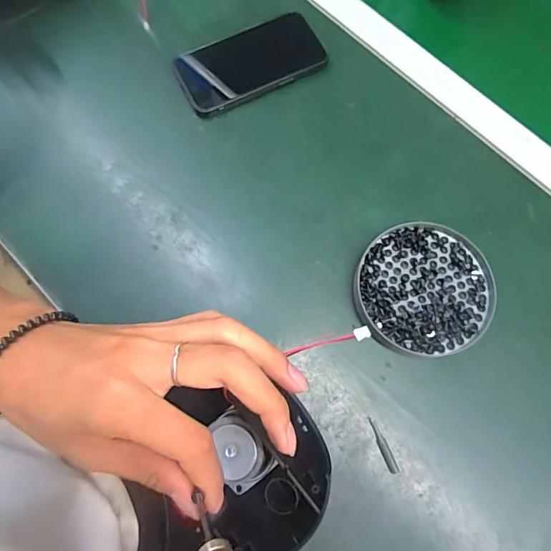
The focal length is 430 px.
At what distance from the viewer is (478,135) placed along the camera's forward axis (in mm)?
423

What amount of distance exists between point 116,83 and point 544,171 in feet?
1.40

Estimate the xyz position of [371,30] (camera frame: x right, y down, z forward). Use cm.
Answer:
(10.0, -25.5, 44.8)

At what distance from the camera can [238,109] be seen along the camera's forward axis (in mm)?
424

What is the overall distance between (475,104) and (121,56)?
1.192 ft

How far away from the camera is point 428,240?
0.38 metres

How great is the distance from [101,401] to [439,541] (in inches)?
11.01

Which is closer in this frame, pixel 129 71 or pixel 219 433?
pixel 219 433

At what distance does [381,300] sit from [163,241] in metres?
0.20

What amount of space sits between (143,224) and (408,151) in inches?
10.12

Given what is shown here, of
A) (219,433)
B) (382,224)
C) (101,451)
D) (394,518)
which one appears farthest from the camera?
(382,224)

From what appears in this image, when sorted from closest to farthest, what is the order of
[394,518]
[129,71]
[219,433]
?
[219,433], [394,518], [129,71]

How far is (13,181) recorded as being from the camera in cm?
40.0

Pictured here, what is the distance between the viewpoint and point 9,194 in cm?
39.4

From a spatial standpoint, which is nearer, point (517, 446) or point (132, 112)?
point (517, 446)

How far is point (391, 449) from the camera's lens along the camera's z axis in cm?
34.0

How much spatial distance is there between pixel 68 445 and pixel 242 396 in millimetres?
89

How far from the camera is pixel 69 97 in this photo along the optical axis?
0.43m

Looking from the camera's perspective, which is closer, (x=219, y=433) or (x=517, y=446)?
(x=219, y=433)

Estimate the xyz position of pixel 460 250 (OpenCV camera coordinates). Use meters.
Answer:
(0.162, -0.022, 0.376)

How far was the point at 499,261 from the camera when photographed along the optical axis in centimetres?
38.4

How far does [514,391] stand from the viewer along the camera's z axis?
1.163 ft

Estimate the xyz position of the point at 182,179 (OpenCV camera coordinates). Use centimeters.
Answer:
(-8.8, -9.0, 40.5)
